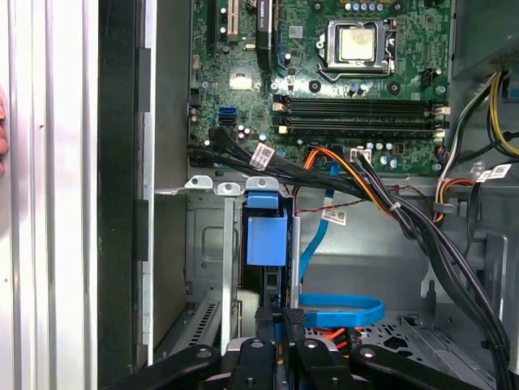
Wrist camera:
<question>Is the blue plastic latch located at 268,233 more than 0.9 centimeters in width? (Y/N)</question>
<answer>Y</answer>
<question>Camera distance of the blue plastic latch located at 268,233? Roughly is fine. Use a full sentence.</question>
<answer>The distance between the lens and the blue plastic latch located at 268,233 is 0.17 meters.</answer>
